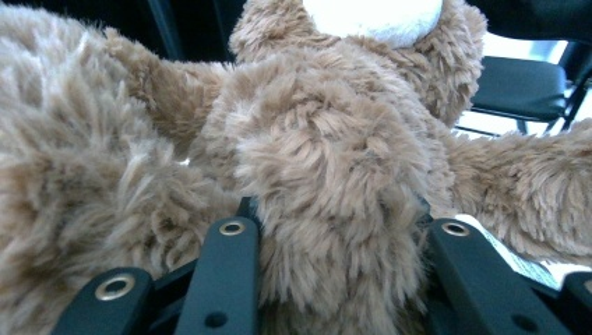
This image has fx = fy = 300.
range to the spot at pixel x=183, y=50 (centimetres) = 148.9
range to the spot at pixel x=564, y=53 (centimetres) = 100.4
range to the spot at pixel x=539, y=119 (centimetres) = 86.7
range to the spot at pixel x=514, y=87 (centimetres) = 92.7
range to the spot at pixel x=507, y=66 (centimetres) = 101.0
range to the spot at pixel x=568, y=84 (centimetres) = 91.9
